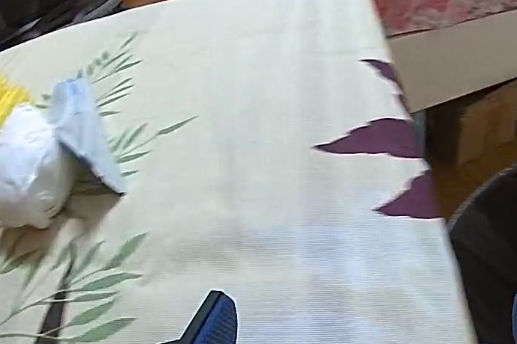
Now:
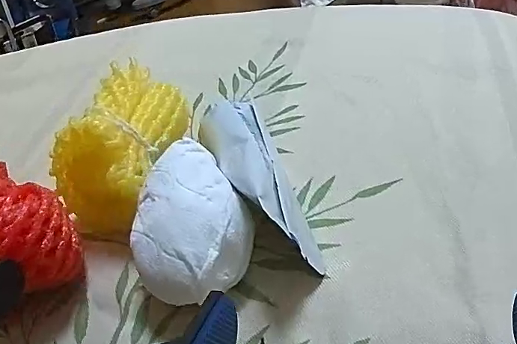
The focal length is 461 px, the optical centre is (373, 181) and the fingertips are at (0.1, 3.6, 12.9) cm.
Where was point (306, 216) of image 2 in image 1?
[116, 155]
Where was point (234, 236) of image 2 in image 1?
[50, 165]
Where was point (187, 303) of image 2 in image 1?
[24, 223]
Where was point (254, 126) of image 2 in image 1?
[81, 94]
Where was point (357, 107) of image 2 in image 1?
[176, 71]
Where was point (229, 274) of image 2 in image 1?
[48, 194]
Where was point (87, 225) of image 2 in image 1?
out of view
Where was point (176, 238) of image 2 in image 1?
[9, 170]
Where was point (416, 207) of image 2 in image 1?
[204, 135]
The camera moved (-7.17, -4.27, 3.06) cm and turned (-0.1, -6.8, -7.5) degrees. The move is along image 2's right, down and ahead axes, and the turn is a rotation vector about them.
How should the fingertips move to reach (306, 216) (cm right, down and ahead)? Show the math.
Same point in image 1: (116, 155)
Lens distortion: too large to triangulate
Depth: about 18.9 cm
Right of the camera = (x - centre x) * depth / focal length = (306 - 373) * 18.9 / 461 = -2.7 cm
Down from the camera = (y - centre y) * depth / focal length = (216 - 181) * 18.9 / 461 = 1.4 cm
From the fingertips = (right, down, depth) - fingertips = (-2.7, 1.4, 18.9) - (0.1, 3.6, 12.9) = (-2.8, -2.2, 6.0) cm
Would the fingertips close on that exact spot? no
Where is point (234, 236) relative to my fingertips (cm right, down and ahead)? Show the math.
Same point in image 1: (50, 165)
Lens distortion: too large to triangulate
Depth: about 14.9 cm
Right of the camera: about -4.7 cm
Down from the camera: about 1.9 cm
From the fingertips = (right, down, depth) - fingertips = (-4.7, 1.9, 14.9) - (0.1, 3.6, 12.9) = (-4.8, -1.7, 2.0) cm
Would the fingertips close on that exact spot? no
